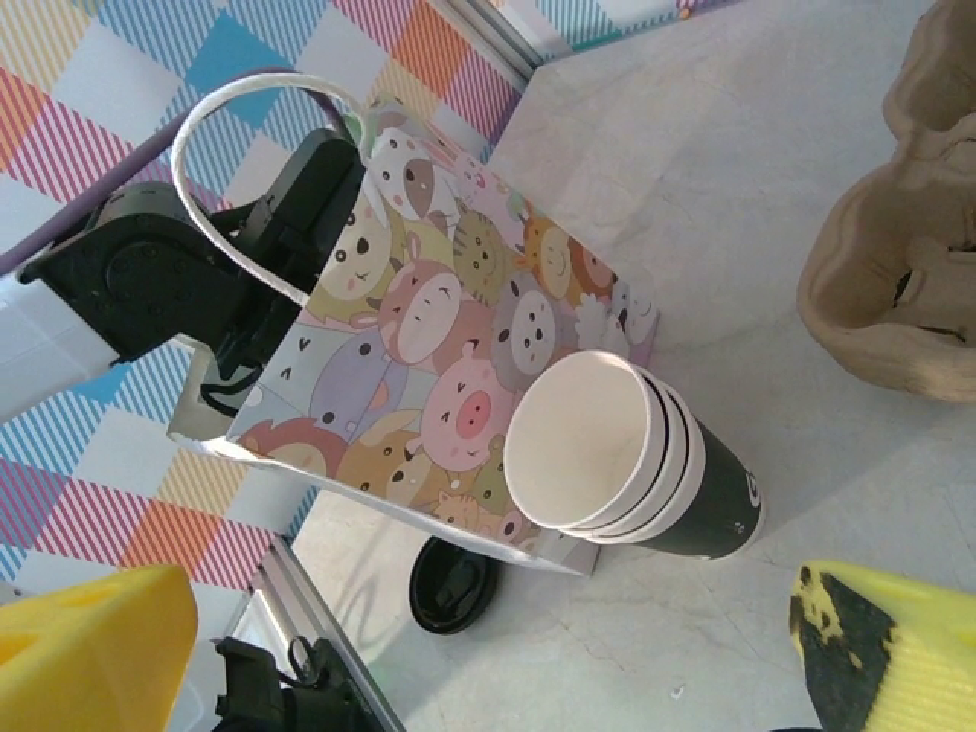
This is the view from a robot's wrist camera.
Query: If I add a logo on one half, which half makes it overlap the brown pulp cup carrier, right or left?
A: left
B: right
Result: B: right
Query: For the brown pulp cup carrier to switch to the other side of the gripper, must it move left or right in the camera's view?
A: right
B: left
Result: B: left
